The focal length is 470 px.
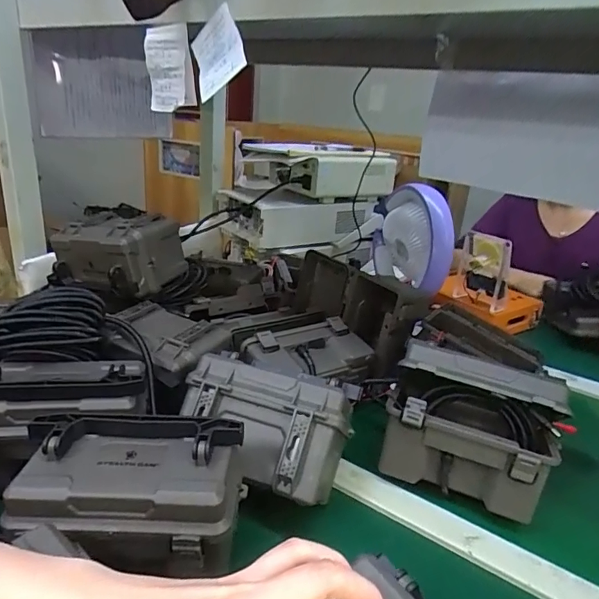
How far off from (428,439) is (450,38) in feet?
1.81

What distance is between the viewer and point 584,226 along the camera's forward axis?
1099 mm

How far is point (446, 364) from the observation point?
1.626ft

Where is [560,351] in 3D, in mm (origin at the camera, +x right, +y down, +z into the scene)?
(528, 106, 944)

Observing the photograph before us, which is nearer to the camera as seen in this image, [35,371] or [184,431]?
[184,431]

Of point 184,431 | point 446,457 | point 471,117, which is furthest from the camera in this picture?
point 471,117

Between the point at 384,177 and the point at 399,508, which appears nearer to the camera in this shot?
the point at 399,508

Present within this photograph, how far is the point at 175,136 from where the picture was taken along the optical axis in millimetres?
2259

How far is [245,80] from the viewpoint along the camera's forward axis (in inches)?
86.42

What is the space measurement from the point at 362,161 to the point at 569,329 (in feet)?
1.75

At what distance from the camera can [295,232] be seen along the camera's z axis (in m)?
1.03

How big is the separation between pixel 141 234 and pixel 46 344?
0.21 m

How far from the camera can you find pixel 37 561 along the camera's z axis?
240mm

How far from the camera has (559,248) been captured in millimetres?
1147

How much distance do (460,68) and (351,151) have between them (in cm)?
33.5

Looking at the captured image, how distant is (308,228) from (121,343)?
55.9 cm

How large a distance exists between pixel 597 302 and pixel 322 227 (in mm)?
575

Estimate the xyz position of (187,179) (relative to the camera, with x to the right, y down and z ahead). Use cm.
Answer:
(-56.1, -59.9, 234.2)

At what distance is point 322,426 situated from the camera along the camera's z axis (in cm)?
44.4

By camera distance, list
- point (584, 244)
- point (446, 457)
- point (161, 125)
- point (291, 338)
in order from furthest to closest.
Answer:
point (584, 244)
point (161, 125)
point (291, 338)
point (446, 457)

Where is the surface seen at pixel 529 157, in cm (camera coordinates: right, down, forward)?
(37.5, -23.1, 76.1)

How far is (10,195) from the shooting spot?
2.675 ft

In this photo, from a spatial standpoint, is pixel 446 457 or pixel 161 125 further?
pixel 161 125
